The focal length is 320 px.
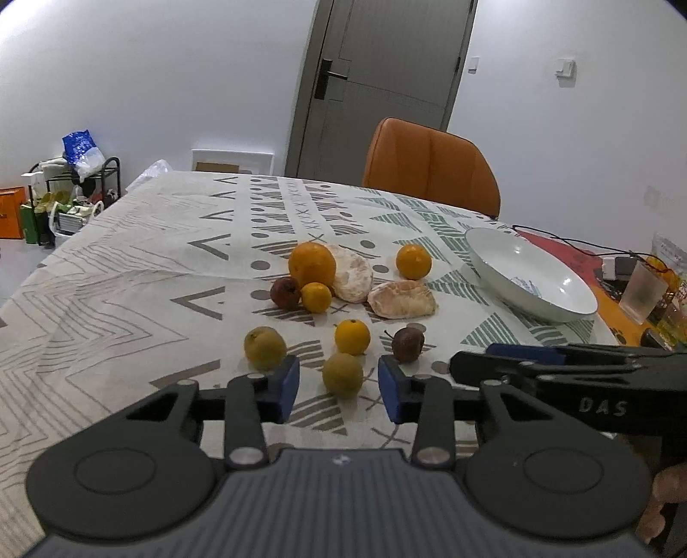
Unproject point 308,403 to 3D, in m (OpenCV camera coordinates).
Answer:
(-0.019, 0.070, 0.181)

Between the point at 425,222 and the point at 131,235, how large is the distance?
0.425m

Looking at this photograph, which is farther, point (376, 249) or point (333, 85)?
point (333, 85)

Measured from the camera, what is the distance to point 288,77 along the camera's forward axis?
1.404 m

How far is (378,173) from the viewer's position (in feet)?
2.525

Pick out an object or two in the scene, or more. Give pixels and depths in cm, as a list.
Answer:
- yellow-green fruit [342, 373]: 18.4 cm

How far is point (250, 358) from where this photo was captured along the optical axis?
189 mm

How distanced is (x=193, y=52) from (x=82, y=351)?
5.766 feet

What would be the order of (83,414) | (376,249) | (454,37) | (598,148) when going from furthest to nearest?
(454,37) → (598,148) → (376,249) → (83,414)

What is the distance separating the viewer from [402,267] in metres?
0.330

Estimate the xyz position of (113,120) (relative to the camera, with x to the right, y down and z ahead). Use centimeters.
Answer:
(-128.8, -93.9, 128.5)

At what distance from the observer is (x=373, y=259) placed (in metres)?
0.355

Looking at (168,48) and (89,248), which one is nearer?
(89,248)

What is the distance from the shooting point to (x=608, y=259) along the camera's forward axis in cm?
55.1

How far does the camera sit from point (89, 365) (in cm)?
15.2

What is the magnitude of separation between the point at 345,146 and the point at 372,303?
63.78 inches

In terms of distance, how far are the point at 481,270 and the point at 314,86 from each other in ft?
5.123

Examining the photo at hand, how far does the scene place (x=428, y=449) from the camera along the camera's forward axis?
2.43 inches
